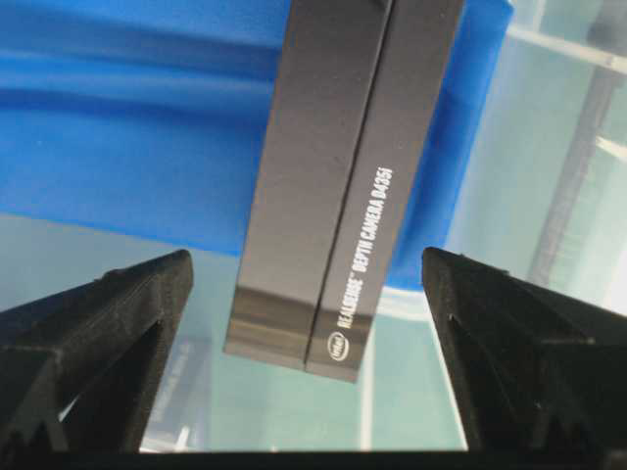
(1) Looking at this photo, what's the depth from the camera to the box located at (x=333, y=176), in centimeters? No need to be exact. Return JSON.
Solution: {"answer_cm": 21}
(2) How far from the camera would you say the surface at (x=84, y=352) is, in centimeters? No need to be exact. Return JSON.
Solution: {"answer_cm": 10}
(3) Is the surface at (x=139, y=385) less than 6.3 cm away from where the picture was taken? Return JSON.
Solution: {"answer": false}
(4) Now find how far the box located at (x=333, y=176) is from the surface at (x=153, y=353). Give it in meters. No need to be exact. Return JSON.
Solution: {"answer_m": 0.10}
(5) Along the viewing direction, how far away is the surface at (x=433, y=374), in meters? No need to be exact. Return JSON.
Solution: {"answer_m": 0.30}
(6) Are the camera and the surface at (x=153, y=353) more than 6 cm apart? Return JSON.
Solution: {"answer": true}
